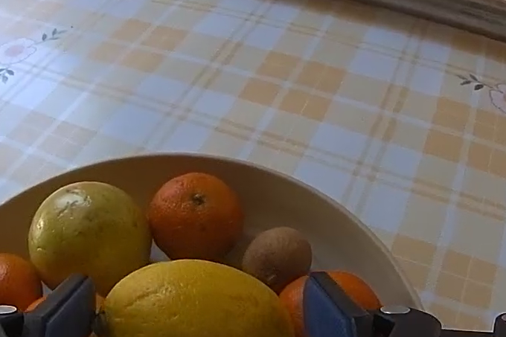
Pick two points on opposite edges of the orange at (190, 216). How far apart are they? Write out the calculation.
True size ~ 3.7 cm
Opposite edges: (147, 216), (242, 216)
Apparent size = 242 - 147 = 95 px
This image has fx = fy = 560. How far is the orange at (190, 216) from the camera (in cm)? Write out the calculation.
Distance = focal length * true size / apparent size = 560 * 3.7 / 95 = 21.8 cm
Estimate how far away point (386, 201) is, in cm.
24.7
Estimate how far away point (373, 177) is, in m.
0.258
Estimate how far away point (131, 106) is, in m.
0.308
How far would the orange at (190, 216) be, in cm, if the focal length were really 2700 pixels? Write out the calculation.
Distance = focal length * true size / apparent size = 2700 * 3.7 / 95 = 105.2 cm
